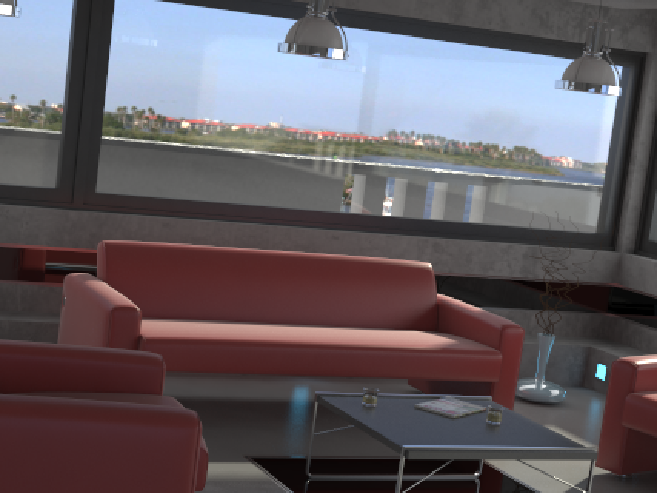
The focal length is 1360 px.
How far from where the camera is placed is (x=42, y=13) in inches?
335

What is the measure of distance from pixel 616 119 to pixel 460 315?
265cm

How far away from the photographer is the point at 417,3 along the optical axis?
9.41 meters

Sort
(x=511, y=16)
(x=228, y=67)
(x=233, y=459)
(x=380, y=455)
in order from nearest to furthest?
(x=233, y=459) < (x=380, y=455) < (x=228, y=67) < (x=511, y=16)

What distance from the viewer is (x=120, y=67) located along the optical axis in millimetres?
8763

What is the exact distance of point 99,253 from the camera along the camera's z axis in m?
8.03

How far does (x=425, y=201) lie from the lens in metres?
9.85

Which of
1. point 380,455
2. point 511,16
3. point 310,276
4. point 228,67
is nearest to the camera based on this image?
point 380,455

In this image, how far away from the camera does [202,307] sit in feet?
26.7

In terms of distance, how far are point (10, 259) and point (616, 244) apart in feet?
15.2

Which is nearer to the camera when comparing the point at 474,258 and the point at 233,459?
the point at 233,459

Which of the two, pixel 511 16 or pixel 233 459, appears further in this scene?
pixel 511 16

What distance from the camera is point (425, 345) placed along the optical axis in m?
7.95

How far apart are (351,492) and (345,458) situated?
0.61 m

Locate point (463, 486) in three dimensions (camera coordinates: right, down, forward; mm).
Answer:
(695, 1231, 7011)

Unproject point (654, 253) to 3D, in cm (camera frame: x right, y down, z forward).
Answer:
(243, 6, 1031)

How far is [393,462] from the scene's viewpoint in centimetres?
728

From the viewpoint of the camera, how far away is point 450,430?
6.37 meters

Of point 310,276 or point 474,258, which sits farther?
point 474,258

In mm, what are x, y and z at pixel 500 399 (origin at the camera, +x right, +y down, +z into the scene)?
(1036, 924, 8243)

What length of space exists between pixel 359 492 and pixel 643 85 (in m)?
4.93

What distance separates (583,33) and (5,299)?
455 cm

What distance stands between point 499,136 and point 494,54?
0.59m
